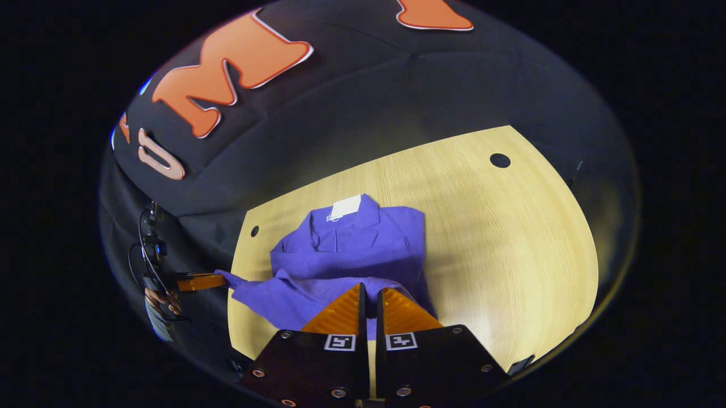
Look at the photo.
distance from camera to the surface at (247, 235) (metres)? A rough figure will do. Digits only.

0.65

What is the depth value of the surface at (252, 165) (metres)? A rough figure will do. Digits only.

0.46

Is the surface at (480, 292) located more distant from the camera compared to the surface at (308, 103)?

no

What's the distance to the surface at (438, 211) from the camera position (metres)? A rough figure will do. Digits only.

0.35

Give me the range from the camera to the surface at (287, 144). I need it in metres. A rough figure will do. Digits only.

0.41

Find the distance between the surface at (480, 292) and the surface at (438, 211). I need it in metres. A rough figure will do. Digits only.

0.20

